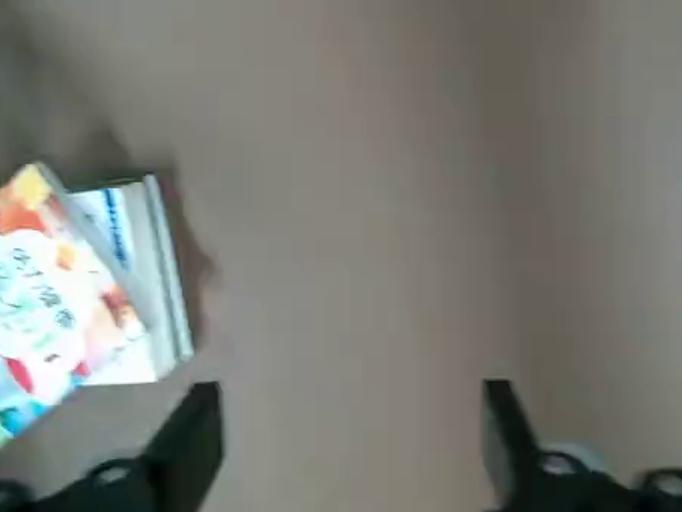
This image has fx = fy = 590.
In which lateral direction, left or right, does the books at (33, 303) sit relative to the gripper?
Left for the books at (33, 303).
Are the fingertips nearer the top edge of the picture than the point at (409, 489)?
Yes.
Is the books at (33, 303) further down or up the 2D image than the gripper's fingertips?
The books at (33, 303) is further up in the 2D image.
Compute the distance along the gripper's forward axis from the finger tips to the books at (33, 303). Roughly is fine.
About 0.32 meters.
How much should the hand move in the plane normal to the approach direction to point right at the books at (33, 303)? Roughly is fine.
Go 0.29 meters left and 0.08 meters down.
